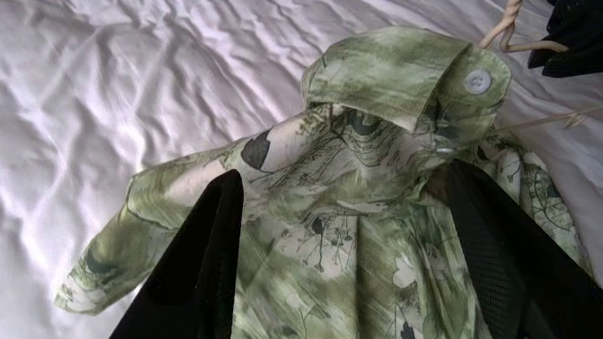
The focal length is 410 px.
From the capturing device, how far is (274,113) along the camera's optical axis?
54.0 centimetres

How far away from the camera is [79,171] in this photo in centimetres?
47.7

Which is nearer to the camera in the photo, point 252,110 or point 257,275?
point 257,275

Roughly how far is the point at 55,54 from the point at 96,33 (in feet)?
0.199

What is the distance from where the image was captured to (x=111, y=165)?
48.3cm

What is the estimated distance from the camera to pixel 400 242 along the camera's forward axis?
0.452m

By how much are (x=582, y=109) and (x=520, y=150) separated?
0.449ft

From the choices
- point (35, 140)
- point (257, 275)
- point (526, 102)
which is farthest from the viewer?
point (526, 102)

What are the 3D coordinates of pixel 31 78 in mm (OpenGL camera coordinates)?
(-341, 115, -528)

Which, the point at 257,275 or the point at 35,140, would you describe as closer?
the point at 257,275

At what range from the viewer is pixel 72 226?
44.4 cm

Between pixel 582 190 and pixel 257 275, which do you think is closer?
pixel 257 275

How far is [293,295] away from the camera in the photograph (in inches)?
16.58

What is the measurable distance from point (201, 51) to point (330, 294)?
373mm

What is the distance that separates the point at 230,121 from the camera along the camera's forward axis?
529 mm

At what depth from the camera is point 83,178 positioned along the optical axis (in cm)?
47.2

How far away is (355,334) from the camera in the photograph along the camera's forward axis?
402 millimetres

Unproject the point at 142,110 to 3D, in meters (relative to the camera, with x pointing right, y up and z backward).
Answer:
(-0.199, 0.072, -0.520)

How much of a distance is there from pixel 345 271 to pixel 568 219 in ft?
0.960

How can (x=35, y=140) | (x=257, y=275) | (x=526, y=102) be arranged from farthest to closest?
(x=526, y=102)
(x=35, y=140)
(x=257, y=275)

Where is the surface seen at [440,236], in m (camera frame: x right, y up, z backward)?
(0.163, -0.079, -0.474)

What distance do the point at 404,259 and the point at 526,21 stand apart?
1.585 ft

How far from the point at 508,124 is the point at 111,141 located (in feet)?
1.712
